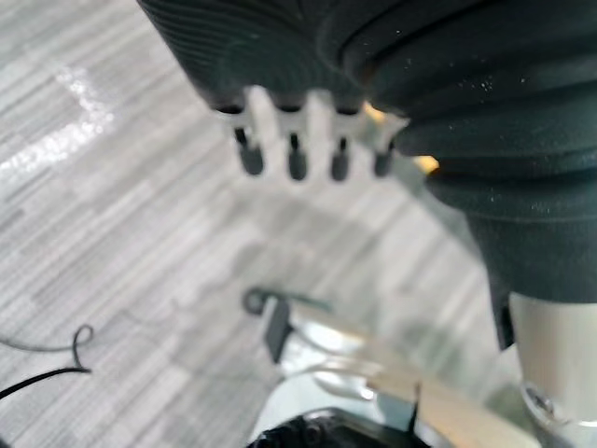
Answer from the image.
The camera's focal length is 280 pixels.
In this image, point column 539, row 333 is behind point column 581, row 80 by roughly 3.2cm.
In this image, point column 131, row 307 is behind point column 271, row 91 by roughly 38.4cm.
In this image, point column 74, row 326 is behind point column 408, row 397 by roughly 26.8cm.
Point column 133, row 306 appears at a camera distance of 48.5cm.
The estimated distance from point column 133, row 306 to point column 271, row 91 is 50.6cm.
